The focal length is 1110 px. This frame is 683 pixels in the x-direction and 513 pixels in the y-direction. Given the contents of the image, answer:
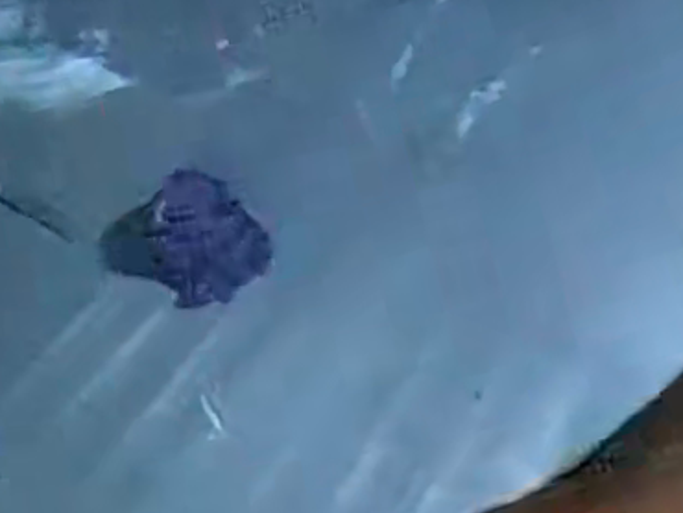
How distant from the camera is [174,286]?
679mm

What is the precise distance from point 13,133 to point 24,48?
0.093m

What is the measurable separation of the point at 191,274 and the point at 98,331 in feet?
0.232

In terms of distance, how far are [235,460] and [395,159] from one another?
0.900 ft

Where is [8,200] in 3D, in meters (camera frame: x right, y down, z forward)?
(-0.226, -0.038, 0.732)

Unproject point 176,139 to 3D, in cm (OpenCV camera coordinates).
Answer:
(-12.3, -8.7, 81.6)

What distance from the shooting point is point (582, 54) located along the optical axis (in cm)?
90.9

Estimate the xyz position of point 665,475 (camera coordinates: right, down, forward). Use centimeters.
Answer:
(9.4, 6.4, 35.2)

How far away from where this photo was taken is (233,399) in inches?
25.35

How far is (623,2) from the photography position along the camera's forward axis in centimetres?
95.4

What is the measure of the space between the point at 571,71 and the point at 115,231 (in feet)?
1.319

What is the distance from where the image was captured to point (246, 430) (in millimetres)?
632

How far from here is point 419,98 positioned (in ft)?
2.722

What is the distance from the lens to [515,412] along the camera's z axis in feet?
2.064

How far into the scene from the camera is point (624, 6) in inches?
37.49

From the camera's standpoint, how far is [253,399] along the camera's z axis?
0.646m

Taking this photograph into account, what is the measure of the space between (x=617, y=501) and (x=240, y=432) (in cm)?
31.5
